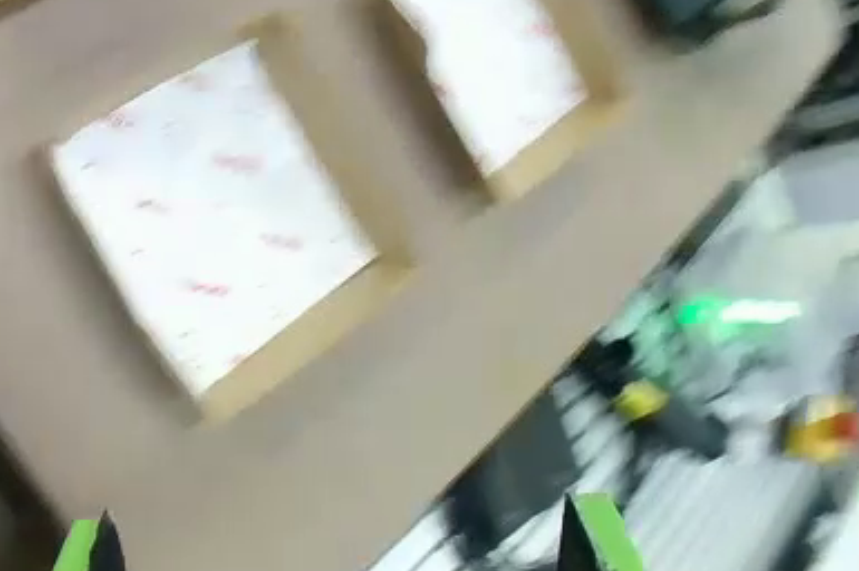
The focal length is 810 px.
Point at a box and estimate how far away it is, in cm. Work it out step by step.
Location: (248, 246)
Edges: (163, 84), (317, 353)
Span in the image = √((317 − 163)² + (353 − 84)²) = 310 px
Actual span ≈ 14.9 cm
Depth = focal length × actual span / span in the image = 810 × 14.9 / 310 = 38.9 cm
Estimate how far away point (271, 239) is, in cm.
38.9
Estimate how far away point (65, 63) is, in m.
0.34
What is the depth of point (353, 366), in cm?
40.9
